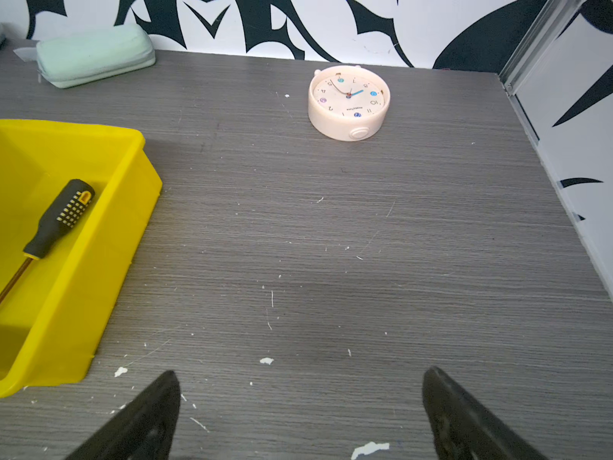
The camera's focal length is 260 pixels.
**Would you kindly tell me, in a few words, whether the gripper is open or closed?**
It is open.

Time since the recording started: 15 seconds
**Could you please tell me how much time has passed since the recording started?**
15 seconds have passed since the recording started.

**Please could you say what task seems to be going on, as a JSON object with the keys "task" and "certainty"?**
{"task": "unclear; the gripper is over a tabletop and is not holding anything", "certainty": "low"}

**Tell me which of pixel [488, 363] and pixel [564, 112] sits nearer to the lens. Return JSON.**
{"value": "pixel [488, 363]"}

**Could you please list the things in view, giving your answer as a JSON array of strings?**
["yellow bin", "screwdriver", "pink clock", "pale green zippered pouch", "grey wood-grain surface", "black-and-white patterned panels", "gripper fingers"]

